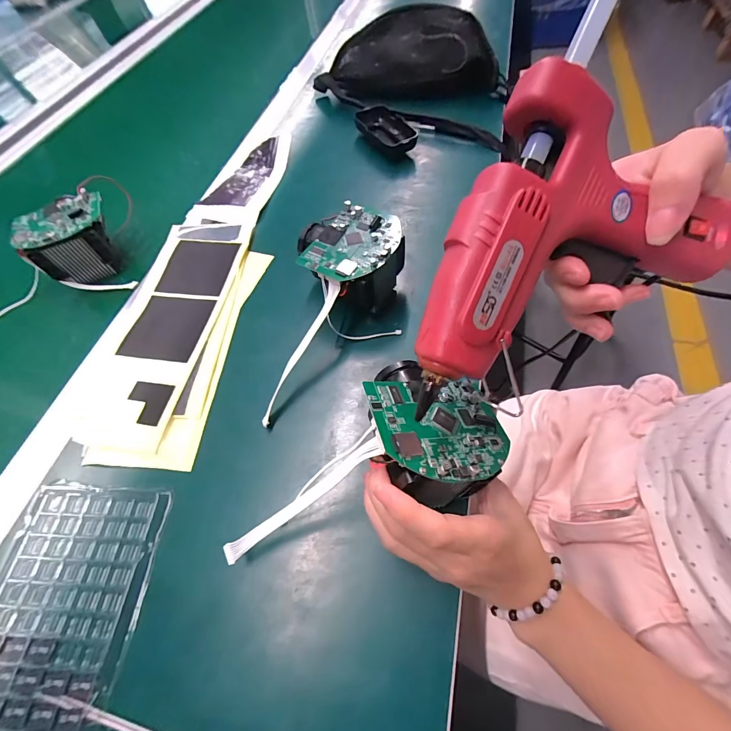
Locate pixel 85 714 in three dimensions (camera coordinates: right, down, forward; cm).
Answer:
(-17.4, 21.7, 21.7)

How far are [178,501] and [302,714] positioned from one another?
164 mm

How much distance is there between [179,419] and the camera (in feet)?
1.015

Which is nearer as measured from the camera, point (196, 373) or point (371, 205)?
point (196, 373)

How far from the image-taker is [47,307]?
388 millimetres

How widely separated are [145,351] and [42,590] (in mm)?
198

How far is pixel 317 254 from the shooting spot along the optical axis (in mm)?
309

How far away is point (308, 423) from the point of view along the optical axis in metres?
0.303

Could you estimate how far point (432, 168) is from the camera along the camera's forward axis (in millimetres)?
479

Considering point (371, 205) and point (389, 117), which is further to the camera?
point (389, 117)

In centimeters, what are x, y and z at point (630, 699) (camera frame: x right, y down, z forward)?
(14.5, 18.2, 19.1)

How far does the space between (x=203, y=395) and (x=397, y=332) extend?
7.43 inches

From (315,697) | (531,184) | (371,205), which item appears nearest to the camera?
(531,184)

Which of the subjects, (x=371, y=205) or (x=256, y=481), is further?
(x=371, y=205)

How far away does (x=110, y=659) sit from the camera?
0.229m

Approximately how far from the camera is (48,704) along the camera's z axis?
0.220 meters

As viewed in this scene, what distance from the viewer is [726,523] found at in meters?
0.224

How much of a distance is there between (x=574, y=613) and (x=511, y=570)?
54 mm

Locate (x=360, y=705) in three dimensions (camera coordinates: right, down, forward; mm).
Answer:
(-3, 206, 212)

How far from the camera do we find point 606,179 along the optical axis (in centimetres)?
16.3

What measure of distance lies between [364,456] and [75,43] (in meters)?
1.947

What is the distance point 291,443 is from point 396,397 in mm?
121

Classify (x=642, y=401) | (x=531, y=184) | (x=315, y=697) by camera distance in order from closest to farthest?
1. (x=531, y=184)
2. (x=315, y=697)
3. (x=642, y=401)
